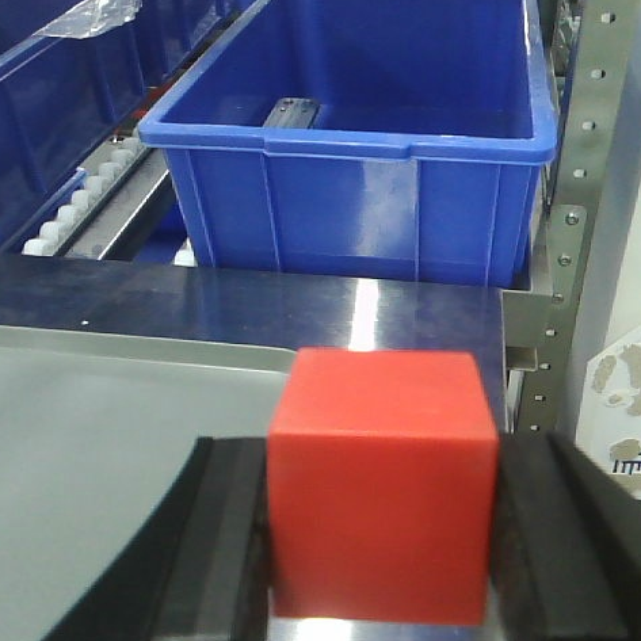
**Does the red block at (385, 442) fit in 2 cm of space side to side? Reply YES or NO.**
NO

